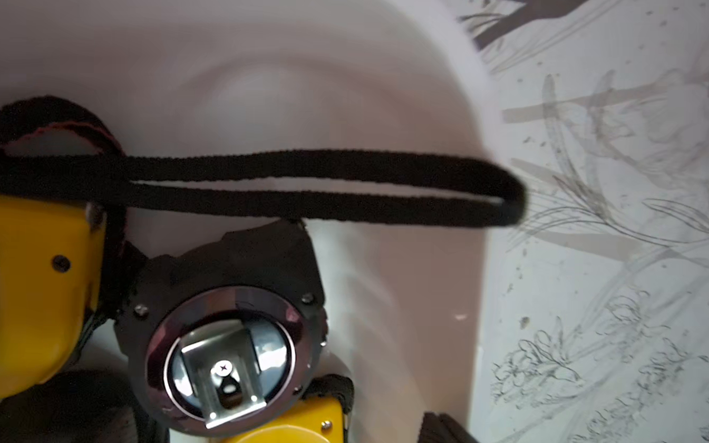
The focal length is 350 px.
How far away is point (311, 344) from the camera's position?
4.25 inches

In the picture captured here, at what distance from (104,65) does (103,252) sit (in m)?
0.053

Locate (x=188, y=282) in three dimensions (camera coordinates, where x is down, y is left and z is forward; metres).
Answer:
(0.016, 0.047, 0.092)

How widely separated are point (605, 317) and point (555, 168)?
0.090m

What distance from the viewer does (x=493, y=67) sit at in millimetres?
147

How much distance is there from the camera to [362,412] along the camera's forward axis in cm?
15.4

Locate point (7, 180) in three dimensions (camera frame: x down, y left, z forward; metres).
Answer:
(-0.010, 0.091, 0.078)

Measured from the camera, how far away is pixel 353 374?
6.09 inches

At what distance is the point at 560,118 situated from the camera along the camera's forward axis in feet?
0.542

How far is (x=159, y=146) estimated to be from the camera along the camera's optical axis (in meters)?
0.105

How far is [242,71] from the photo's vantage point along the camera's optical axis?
0.111 meters

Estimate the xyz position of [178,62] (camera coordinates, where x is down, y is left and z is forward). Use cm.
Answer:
(-4.6, 5.4, 10.2)

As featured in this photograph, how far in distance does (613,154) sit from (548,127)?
0.039m

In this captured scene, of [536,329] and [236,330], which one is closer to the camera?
[236,330]

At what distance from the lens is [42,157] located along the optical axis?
0.088 meters

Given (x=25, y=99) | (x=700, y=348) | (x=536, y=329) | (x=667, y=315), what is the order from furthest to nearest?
(x=700, y=348)
(x=667, y=315)
(x=536, y=329)
(x=25, y=99)

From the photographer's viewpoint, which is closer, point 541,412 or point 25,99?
point 25,99

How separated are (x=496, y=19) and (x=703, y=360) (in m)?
0.239

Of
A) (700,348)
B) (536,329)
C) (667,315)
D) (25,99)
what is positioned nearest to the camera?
(25,99)

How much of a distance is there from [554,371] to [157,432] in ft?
0.645

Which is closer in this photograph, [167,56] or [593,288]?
[167,56]

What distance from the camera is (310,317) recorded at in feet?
0.347

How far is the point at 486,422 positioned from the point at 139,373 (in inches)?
7.04
